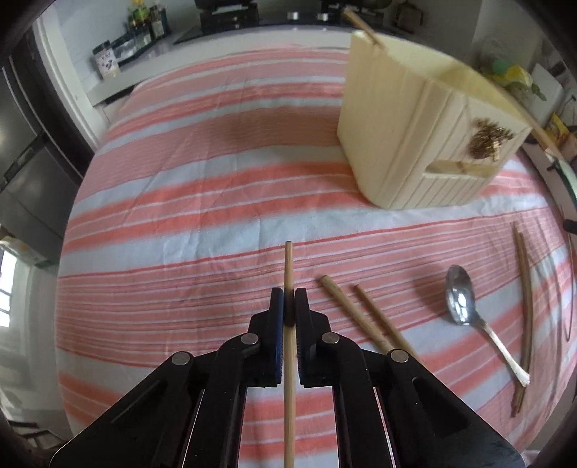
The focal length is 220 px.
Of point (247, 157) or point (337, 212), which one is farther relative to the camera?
point (247, 157)

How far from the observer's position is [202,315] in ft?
0.476

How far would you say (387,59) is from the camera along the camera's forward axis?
9.5 cm

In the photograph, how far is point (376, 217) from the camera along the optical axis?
0.587 ft

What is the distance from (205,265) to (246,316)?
5.0 cm

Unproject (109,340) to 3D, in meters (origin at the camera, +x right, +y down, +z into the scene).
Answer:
(-0.151, 0.087, 0.130)

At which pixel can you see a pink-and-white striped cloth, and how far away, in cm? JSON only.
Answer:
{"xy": [216, 187], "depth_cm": 19.2}

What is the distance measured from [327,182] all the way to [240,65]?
13.60 inches

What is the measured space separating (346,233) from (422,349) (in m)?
0.113

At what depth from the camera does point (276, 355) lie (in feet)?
0.219

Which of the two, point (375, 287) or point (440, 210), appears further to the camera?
point (440, 210)

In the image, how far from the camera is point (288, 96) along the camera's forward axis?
0.264 metres

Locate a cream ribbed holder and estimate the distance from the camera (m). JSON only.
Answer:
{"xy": [407, 137], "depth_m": 0.116}

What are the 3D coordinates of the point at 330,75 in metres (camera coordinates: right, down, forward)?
(0.076, -0.283, 0.305)

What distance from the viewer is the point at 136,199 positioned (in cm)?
18.9

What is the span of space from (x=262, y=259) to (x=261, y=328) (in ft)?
0.277

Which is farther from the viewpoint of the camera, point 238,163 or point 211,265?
point 238,163

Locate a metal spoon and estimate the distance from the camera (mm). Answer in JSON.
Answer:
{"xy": [465, 306], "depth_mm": 131}

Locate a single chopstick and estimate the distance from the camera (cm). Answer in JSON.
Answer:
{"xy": [289, 263], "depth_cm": 14.0}

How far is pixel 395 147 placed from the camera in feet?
0.421

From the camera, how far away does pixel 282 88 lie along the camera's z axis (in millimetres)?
275
